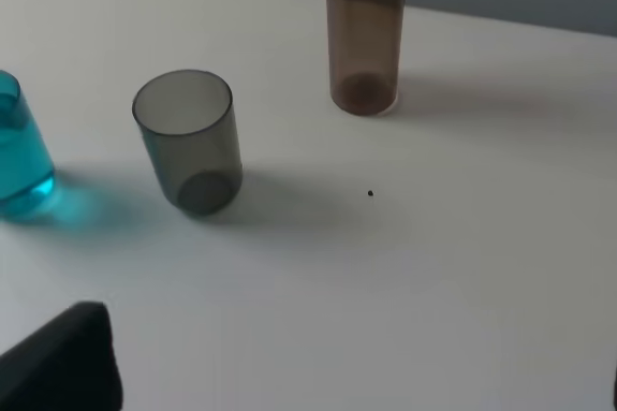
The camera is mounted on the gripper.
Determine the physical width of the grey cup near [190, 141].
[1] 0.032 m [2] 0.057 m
2
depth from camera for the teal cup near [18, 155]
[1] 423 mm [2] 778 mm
1
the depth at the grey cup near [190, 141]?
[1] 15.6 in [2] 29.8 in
1
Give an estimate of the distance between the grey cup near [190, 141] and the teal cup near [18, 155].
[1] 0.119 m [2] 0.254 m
1
